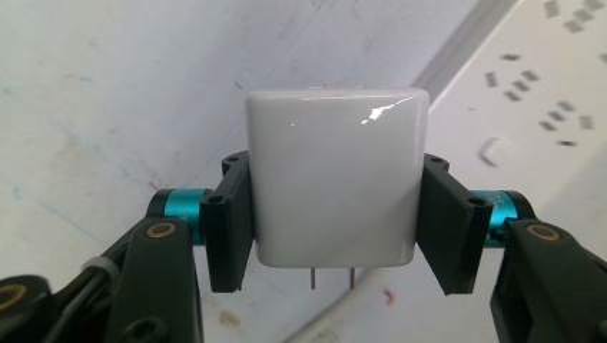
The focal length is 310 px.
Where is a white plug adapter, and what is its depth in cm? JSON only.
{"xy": [335, 139], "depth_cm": 8.4}
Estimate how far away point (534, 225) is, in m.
0.073
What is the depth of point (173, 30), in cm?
18.5
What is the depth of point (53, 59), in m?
0.190
